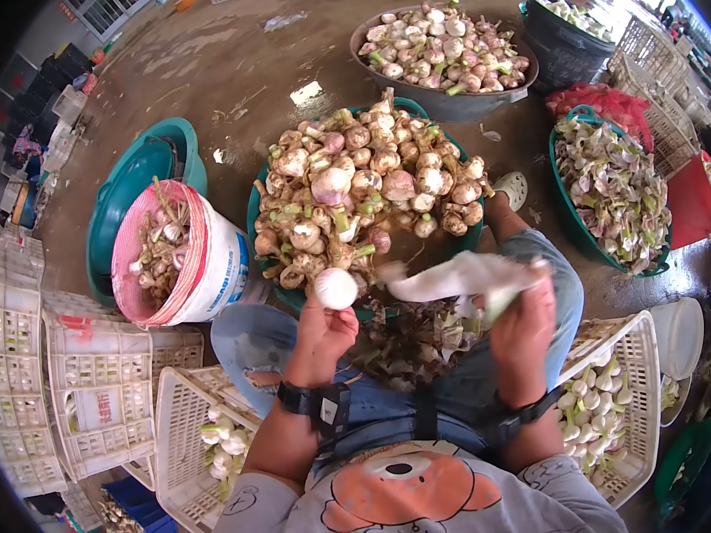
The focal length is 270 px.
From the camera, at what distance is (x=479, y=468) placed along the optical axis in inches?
8.07

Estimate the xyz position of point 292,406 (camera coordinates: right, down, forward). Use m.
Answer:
(-0.079, 0.172, 0.299)

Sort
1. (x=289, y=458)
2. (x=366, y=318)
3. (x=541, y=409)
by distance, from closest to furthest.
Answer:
(x=541, y=409)
(x=289, y=458)
(x=366, y=318)

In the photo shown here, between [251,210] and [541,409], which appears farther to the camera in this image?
[251,210]

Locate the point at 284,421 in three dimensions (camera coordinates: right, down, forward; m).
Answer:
(-0.091, 0.193, 0.294)

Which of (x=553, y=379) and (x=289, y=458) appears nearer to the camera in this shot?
(x=289, y=458)

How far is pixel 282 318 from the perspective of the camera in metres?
0.44

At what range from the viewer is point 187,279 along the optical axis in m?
0.41

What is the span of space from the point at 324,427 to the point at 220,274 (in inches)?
14.57

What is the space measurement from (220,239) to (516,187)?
2.526 feet

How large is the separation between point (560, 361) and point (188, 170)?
0.99 metres

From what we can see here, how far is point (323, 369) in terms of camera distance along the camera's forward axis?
32.6 centimetres

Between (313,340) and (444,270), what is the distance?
0.608ft

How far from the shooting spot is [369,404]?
1.323 ft

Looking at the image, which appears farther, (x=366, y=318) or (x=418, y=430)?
(x=366, y=318)

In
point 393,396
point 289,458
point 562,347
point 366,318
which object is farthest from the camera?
point 366,318

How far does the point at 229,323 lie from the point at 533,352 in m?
0.44

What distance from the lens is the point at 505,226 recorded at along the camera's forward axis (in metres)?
0.56

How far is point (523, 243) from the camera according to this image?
1.515ft

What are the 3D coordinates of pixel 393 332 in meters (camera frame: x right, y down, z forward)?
(0.079, 0.139, 0.562)

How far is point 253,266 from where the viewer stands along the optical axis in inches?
25.50

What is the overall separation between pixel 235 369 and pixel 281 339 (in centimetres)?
10.0

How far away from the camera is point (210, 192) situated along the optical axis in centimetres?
90.2
